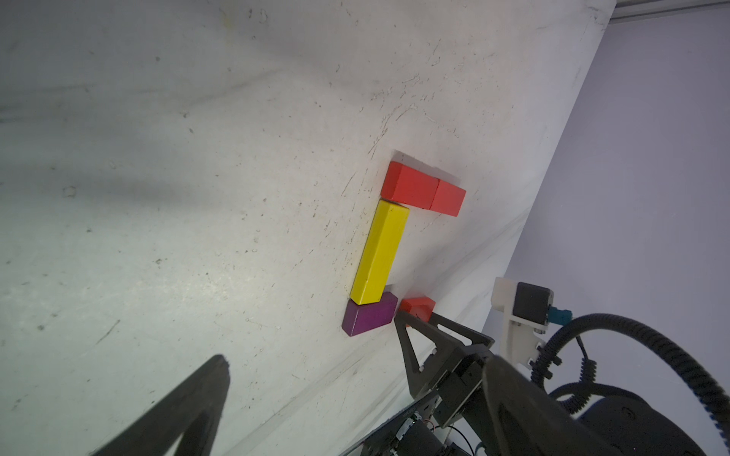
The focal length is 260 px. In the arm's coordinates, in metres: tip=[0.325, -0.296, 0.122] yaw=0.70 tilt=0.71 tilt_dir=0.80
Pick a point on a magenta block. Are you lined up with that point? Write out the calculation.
Magenta block: at (366, 317)
Going straight down, the gripper lands at: (258, 258)
Offset right in the image: about 0.084 m
Offset up in the image: about -0.088 m
Image right, in the arm's axes = (cos(yaw), sin(yaw)) = (cos(0.70), sin(0.70)) = (0.765, 0.644)
Image up, in the arm's axes = (-sin(yaw), cos(yaw)) = (-0.644, 0.765)
Move = offset right * image right + offset up * image up = 0.084 * (0.765, 0.644) + (-0.088) * (-0.644, 0.765) = (0.121, -0.013) m
New position = tip + move = (0.325, -0.296) + (0.121, -0.013) = (0.446, -0.309) m
Length of the move = sqrt(0.121^2 + (-0.013)^2) = 0.122 m
Lined up (within 0.02 m)? 0.122 >= 0.02, so no
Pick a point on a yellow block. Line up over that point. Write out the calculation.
Yellow block: at (391, 214)
Going straight down, the gripper lands at: (258, 258)
Offset right in the image: about 0.109 m
Offset up in the image: about 0.005 m
Image right, in the arm's axes = (cos(yaw), sin(yaw)) = (cos(0.70), sin(0.70)) = (0.765, 0.644)
Image up, in the arm's axes = (-sin(yaw), cos(yaw)) = (-0.644, 0.765)
Move = offset right * image right + offset up * image up = 0.109 * (0.765, 0.644) + 0.005 * (-0.644, 0.765) = (0.080, 0.074) m
New position = tip + move = (0.325, -0.296) + (0.080, 0.074) = (0.405, -0.222) m
Length of the move = sqrt(0.080^2 + 0.074^2) = 0.109 m
Already lined up (within 0.02 m)? 0.109 >= 0.02, so no
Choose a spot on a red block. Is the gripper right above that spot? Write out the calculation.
Red block: at (409, 187)
Going straight down, the gripper lands at: (258, 258)
Offset right in the image: about 0.127 m
Offset up in the image: about 0.025 m
Image right, in the arm's axes = (cos(yaw), sin(yaw)) = (cos(0.70), sin(0.70)) = (0.765, 0.644)
Image up, in the arm's axes = (-sin(yaw), cos(yaw)) = (-0.644, 0.765)
Move = offset right * image right + offset up * image up = 0.127 * (0.765, 0.644) + 0.025 * (-0.644, 0.765) = (0.081, 0.101) m
New position = tip + move = (0.325, -0.296) + (0.081, 0.101) = (0.406, -0.195) m
Length of the move = sqrt(0.081^2 + 0.101^2) = 0.129 m
Lined up (within 0.02 m)? 0.129 >= 0.02, so no
